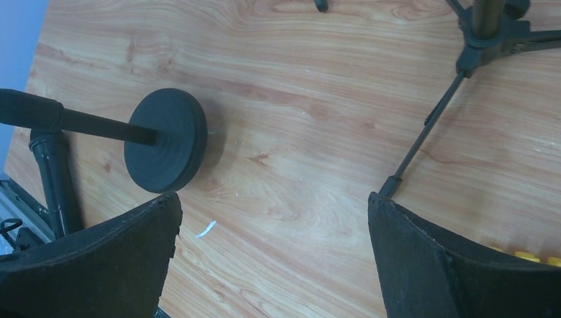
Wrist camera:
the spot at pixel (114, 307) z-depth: 0.092m
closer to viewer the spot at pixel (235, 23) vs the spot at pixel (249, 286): the spot at pixel (249, 286)
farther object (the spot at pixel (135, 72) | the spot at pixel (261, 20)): the spot at pixel (135, 72)
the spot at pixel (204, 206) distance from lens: 0.343m
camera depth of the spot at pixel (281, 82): 0.311m
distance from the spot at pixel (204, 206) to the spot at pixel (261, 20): 0.209m
